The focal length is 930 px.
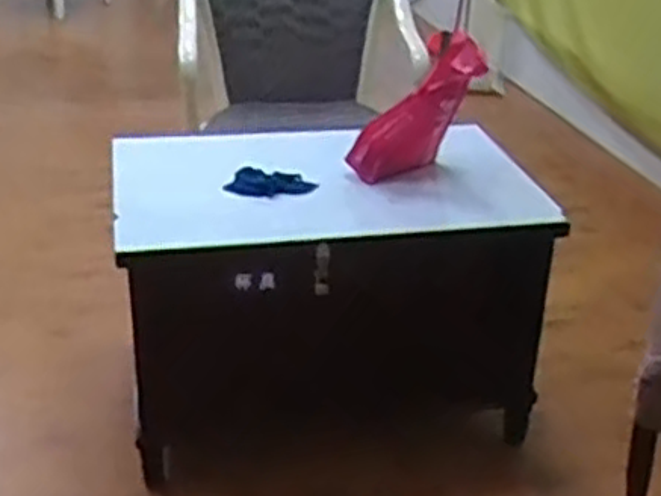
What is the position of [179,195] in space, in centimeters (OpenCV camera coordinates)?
(-28.3, -9.8, 176.4)

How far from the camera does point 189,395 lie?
170.2 centimetres

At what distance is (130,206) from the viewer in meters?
1.735

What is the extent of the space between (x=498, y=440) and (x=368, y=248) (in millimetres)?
571

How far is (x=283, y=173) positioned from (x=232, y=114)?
0.711m

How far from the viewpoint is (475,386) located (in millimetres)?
1780

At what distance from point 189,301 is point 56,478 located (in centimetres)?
63.1

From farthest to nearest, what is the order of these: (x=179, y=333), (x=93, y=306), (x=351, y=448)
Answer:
(x=93, y=306) → (x=351, y=448) → (x=179, y=333)

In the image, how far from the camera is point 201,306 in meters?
1.614

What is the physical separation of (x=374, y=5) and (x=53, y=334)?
1119 millimetres

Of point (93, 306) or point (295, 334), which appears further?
point (93, 306)

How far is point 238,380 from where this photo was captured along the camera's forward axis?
1693 millimetres

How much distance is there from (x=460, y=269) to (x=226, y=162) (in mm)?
499

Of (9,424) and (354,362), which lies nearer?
(354,362)

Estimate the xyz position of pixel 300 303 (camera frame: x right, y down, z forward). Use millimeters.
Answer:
(-53, 96, 1635)

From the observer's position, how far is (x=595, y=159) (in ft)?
9.336

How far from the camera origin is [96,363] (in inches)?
81.14

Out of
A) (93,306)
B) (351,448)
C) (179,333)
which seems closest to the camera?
(179,333)

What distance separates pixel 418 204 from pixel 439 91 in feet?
0.698

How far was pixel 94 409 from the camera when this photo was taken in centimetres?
204.1

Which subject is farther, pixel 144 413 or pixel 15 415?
pixel 15 415

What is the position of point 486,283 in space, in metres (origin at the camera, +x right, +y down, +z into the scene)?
(0.272, 0.062, 1.618)

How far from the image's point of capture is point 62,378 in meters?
2.035
